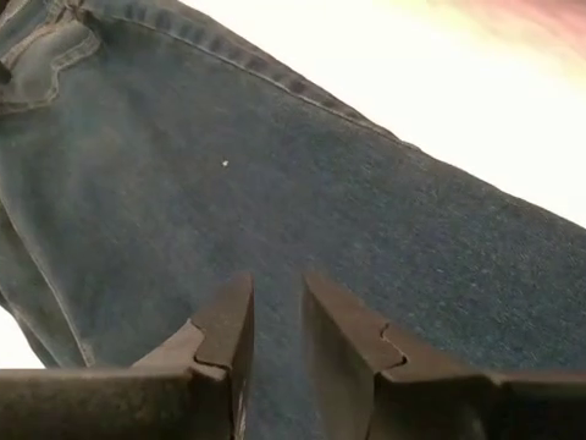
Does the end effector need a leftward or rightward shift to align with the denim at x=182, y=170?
Left
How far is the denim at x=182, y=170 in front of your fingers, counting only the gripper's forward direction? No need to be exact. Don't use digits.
One hundred sixty-one millimetres
